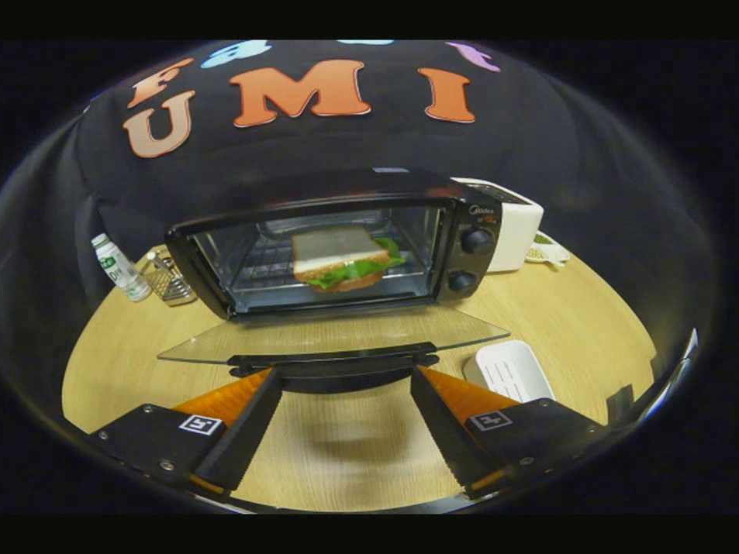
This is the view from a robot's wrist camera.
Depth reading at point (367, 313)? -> roughly 35.9 centimetres
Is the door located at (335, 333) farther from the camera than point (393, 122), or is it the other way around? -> point (393, 122)
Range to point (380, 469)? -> roughly 19.1 centimetres
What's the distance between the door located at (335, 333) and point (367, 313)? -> roughly 5.7 centimetres
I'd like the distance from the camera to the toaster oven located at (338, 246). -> roughly 32.6 centimetres
